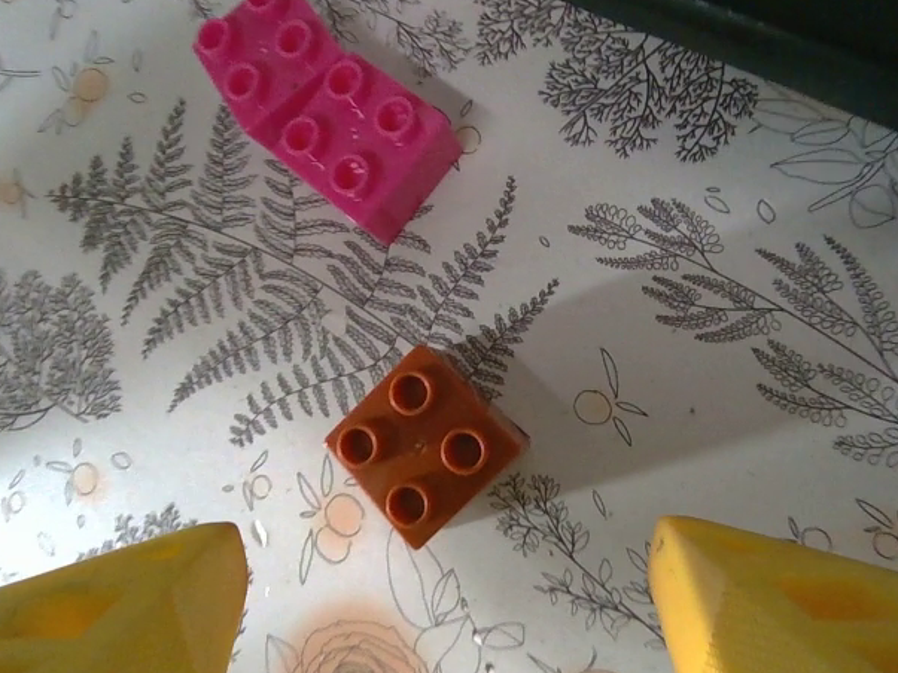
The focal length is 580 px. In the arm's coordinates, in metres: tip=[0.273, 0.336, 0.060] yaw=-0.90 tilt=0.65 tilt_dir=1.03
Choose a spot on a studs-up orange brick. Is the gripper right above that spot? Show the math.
Studs-up orange brick: pixel (425, 441)
Going straight down, the gripper lands at: (495, 509)
Offset right in the picture ≈ -0.010 m
Offset up in the picture ≈ 0.016 m
Picture right, in the arm's axes = (cos(yaw), sin(yaw)) = (cos(-0.90), sin(-0.90)) = (0.622, -0.783)
Picture up, in the arm's axes = (-sin(yaw), cos(yaw)) = (0.783, 0.622)
Move = offset right × picture right + offset up × picture up = -0.010 × (0.622, -0.783) + 0.016 × (0.783, 0.622) = (0.006, 0.018) m
New position = tip + move = (0.273, 0.336) + (0.006, 0.018) = (0.279, 0.354) m
Distance to move = √(0.006² + 0.018²) = 0.019 m
Lined up (within 0.02 m)? 0.019 < 0.02, so yes
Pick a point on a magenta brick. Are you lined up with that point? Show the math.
Magenta brick: pixel (259, 52)
Going straight down, the gripper lands at: (495, 509)
Offset right in the picture ≈ -0.051 m
Offset up in the picture ≈ 0.112 m
Picture right, in the arm's axes = (cos(yaw), sin(yaw)) = (cos(-0.90), sin(-0.90)) = (0.622, -0.783)
Picture up, in the arm's axes = (-sin(yaw), cos(yaw)) = (0.783, 0.622)
Move = offset right × picture right + offset up × picture up = -0.051 × (0.622, -0.783) + 0.112 × (0.783, 0.622) = (0.056, 0.110) m
New position = tip + move = (0.273, 0.336) + (0.056, 0.110) = (0.329, 0.446) m
Distance to move = √(0.056² + 0.110²) = 0.123 m
Lined up (within 0.02 m)? 0.123 ≥ 0.02, so no
